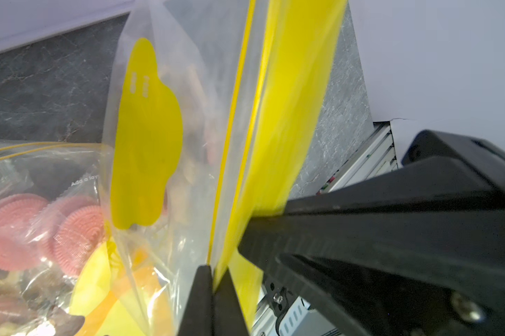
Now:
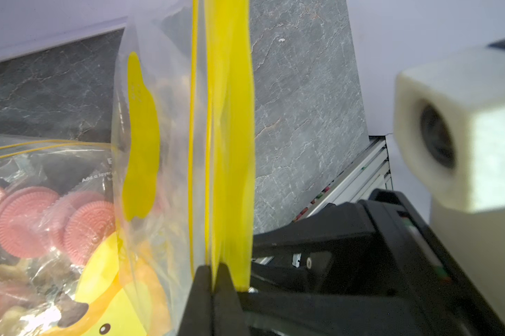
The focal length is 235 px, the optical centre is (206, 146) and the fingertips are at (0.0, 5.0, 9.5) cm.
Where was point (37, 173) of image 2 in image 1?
[23, 179]
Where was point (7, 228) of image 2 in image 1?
out of view
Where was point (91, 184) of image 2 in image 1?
[81, 188]
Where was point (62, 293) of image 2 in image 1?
[55, 306]
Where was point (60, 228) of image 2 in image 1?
[49, 237]
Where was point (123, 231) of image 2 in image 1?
[118, 236]
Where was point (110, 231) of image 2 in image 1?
[104, 237]
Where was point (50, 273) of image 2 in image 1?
[40, 285]
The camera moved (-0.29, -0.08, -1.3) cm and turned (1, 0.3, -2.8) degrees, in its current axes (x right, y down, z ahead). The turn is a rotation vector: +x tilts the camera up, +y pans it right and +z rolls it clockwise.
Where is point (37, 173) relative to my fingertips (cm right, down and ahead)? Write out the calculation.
Same point in image 1: (23, 179)
Lens distortion: small
With the camera's turn undone = (23, 179) rotated by (-1, -0.3, 2.8) degrees = (19, 174)
Shift in x = 19 − 37 = -18 px
Pixels from centre = 19 − 206 = -187 px
Depth = (focal length × move right − pixels from centre × move ahead) / shift = (235 × (-0.29) − (-187) × (-1.3)) / (-18) = (-68.15 − 243.1) / (-18) = -311.25 / (-18) = 17.3 cm
Right of the camera = (x − centre x) × depth / focal length = (37 − 206) × 17.3 / 235 = -12.4 cm
Down from the camera = (y − centre y) × depth / focal length = (173 − 146) × 17.3 / 235 = 2.0 cm
From the fingertips = (right, down, depth) − fingertips = (-12.4, 2.0, 17.3) − (0.0, 5.0, 9.5) = (-12.4, -3.0, 7.8) cm
Is that point where the fingertips would close? no
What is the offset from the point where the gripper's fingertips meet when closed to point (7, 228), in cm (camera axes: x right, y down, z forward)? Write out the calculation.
Same point in image 1: out of view, so can't triangulate
Estimated depth ≈ 15.3 cm
Right of the camera ≈ -13.0 cm
Down from the camera ≈ 5.0 cm
From the fingertips = (right, down, depth) − fingertips = (-13.0, 5.0, 15.3) − (0.0, 5.0, 9.5) = (-13.0, 0.0, 5.8) cm
Is that point where the fingertips would close? no
